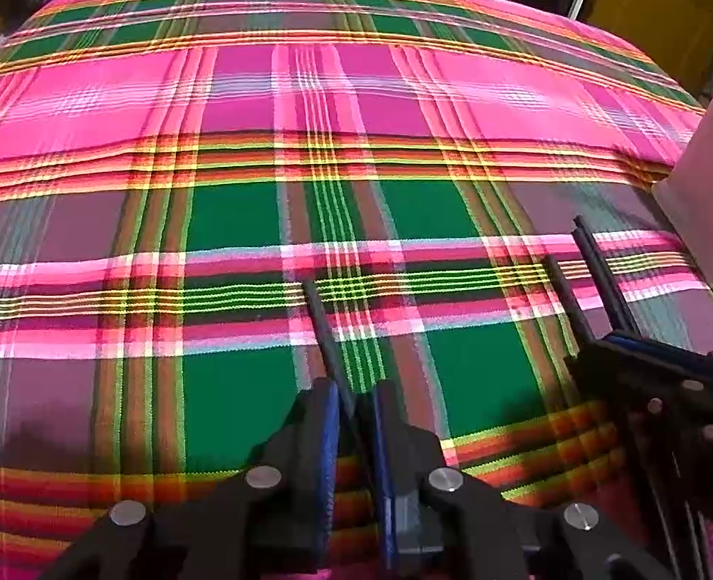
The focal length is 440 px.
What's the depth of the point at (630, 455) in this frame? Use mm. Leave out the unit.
128
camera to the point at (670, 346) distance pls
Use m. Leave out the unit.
0.122
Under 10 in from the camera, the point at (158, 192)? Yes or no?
Yes.
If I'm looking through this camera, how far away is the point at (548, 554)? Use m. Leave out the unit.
0.064
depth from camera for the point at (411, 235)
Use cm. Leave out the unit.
17.0
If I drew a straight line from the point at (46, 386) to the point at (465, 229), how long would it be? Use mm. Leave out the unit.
166
